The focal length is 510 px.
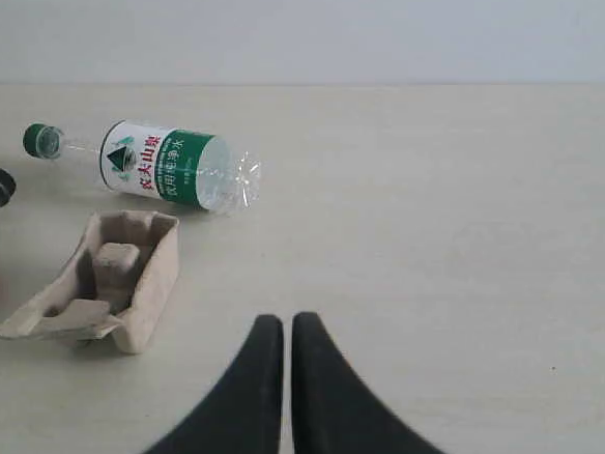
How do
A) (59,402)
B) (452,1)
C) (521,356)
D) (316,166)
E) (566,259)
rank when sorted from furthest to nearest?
1. (452,1)
2. (316,166)
3. (566,259)
4. (521,356)
5. (59,402)

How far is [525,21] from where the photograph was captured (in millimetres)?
612

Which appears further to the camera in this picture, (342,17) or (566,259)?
(342,17)

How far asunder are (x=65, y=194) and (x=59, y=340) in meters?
0.175

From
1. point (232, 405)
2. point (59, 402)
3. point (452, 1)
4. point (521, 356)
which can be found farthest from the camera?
point (452, 1)

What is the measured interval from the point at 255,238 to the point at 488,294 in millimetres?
181

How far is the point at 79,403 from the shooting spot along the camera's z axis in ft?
0.981

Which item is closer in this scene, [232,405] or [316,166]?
[232,405]

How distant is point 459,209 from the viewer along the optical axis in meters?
0.449

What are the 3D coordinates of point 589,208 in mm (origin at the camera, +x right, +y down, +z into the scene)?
(249, -16, 452)

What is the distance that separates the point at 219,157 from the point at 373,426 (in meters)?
0.371

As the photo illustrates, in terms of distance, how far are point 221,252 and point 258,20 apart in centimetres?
34.5

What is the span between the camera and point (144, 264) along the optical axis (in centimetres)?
34.0

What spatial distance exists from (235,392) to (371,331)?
0.269 meters

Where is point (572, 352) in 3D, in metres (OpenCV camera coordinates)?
(0.170, 0.079, 0.332)

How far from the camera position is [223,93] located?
636 mm

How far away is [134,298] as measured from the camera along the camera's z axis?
301 millimetres

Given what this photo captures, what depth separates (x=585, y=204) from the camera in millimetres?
456

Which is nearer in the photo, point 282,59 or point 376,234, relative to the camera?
point 376,234

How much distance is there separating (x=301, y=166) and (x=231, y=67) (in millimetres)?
227

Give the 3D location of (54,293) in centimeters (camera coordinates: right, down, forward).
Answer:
(-15.0, 4.0, 31.0)

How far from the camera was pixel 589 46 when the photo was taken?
62.9 centimetres

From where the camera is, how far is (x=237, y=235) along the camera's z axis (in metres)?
0.419
